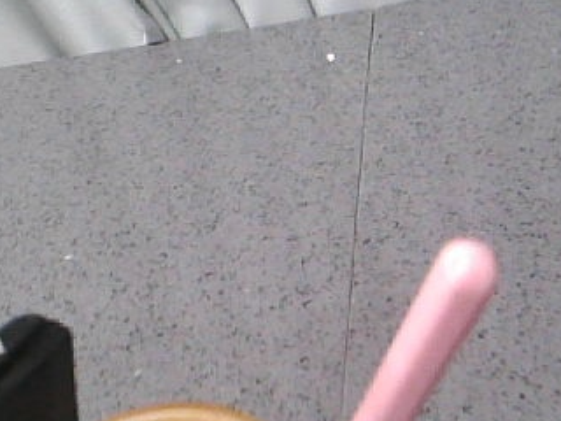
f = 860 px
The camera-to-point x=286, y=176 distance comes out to 18 in.
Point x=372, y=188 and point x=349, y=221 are 1 in apart.
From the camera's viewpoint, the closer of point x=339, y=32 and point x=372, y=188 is point x=372, y=188.
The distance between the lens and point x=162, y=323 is 16 in.
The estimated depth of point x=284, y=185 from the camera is 18 in.
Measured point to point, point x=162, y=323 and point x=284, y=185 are 4 in apart.
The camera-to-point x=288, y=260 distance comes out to 17 in.
